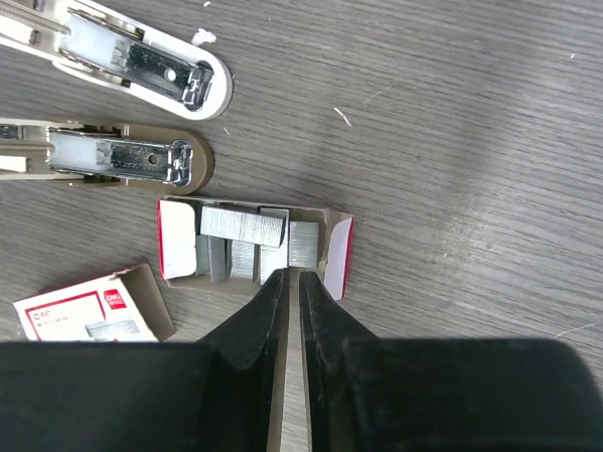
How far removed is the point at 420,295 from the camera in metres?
0.17

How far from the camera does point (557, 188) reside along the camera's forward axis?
0.15m

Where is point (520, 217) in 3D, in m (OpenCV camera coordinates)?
(0.087, -0.003, 0.156)

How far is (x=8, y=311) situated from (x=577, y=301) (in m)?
0.27

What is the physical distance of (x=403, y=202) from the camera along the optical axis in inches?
6.39

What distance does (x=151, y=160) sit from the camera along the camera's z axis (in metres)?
0.16

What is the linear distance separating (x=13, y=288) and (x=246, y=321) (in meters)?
0.18

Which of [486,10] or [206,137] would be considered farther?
[206,137]

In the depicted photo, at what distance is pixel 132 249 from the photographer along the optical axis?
0.612 feet

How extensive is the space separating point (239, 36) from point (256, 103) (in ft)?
0.09

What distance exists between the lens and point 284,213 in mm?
165

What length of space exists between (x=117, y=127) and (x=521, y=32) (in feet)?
0.53

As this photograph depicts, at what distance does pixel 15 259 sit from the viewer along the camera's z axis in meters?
0.20

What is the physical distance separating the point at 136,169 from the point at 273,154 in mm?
57

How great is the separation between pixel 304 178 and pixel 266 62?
0.05 meters

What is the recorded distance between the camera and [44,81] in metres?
0.17

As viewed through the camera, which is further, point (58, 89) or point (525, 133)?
point (58, 89)

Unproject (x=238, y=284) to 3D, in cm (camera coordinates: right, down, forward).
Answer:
(-2.8, 2.6, 17.3)

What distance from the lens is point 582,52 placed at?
141mm

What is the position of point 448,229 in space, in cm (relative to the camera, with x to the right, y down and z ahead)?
(6.0, 0.1, 16.2)
